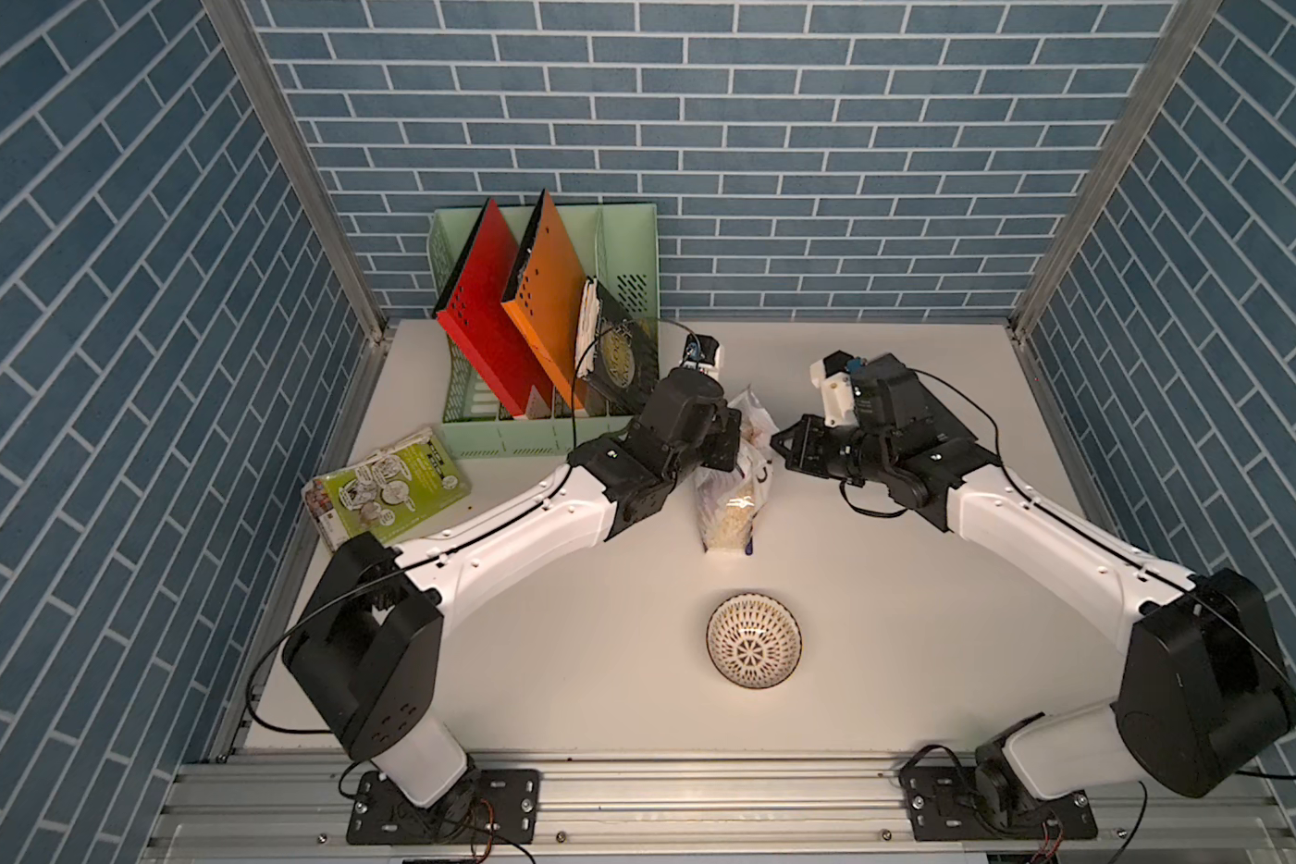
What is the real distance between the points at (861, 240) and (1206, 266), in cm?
46.1
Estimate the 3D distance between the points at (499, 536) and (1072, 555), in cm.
43.0
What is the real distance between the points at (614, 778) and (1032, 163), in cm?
102.2
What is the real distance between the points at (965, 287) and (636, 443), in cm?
83.5
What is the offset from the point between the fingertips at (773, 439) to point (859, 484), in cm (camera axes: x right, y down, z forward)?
7.8, 3.9, -11.3
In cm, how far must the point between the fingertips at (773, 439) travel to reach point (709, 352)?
19.0
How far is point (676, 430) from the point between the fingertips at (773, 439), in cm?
26.5
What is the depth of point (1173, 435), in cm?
90.2
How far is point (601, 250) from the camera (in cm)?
105.1
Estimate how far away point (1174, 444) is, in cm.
90.7
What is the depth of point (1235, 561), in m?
0.81
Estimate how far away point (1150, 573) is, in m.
0.48
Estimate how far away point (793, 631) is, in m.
0.83
